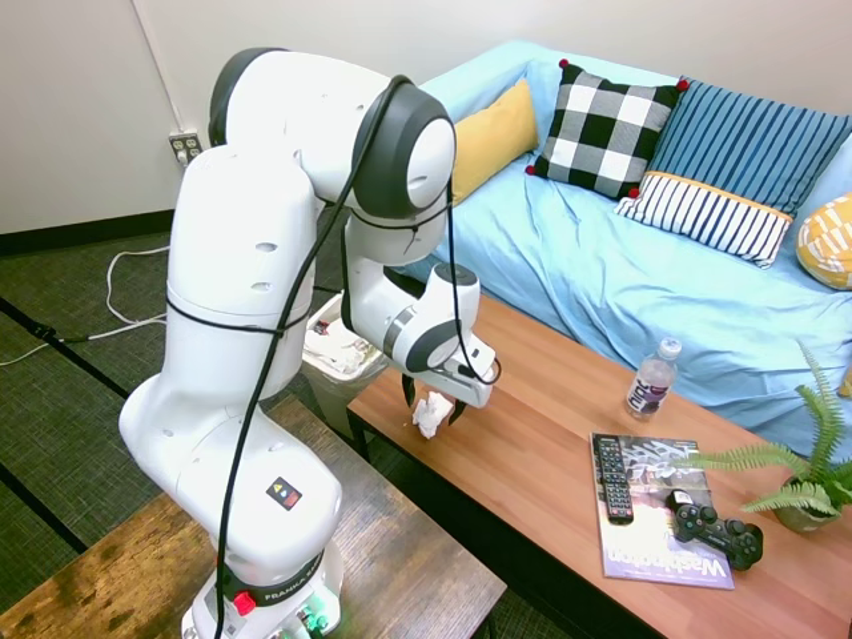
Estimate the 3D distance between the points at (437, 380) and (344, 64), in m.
0.607
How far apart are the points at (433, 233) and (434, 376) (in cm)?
40.5
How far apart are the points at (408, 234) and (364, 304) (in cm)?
23.2
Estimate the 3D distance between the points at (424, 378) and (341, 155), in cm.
60.2
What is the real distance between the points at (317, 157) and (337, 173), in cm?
2.0
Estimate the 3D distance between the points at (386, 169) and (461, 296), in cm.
40.8
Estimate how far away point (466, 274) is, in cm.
78.7
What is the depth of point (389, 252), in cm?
59.3
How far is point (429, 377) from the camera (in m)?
0.936
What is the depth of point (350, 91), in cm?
39.1
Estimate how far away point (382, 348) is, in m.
0.778
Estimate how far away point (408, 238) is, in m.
0.568
